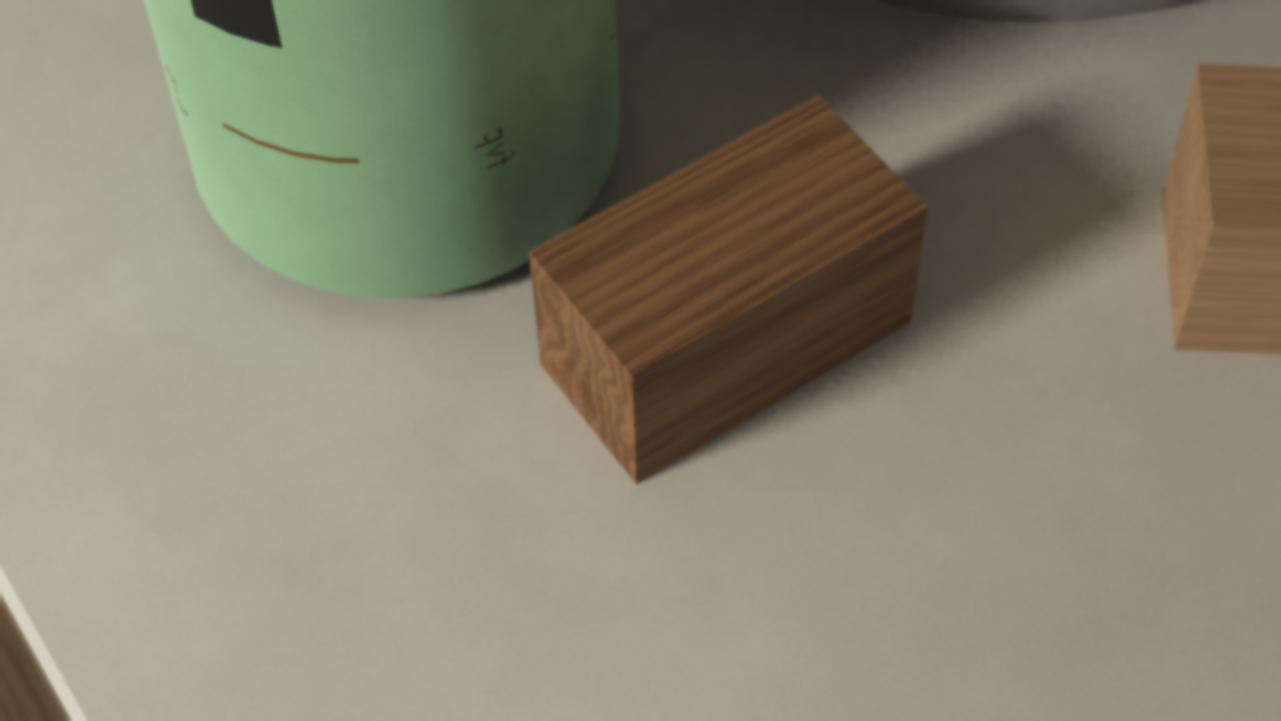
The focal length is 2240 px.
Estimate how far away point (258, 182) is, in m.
0.414
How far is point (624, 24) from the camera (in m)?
0.482
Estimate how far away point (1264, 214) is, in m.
0.400
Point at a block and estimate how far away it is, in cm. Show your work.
Location: (726, 285)
Opposite edges: (555, 383), (900, 179)
Apparent span = √((900 − 555)² + (383 − 179)²) = 401 px
Physical span ≈ 7.5 cm
Distance = focal length × physical span / apparent span = 2240 × 7.5 / 401 = 41.9 cm
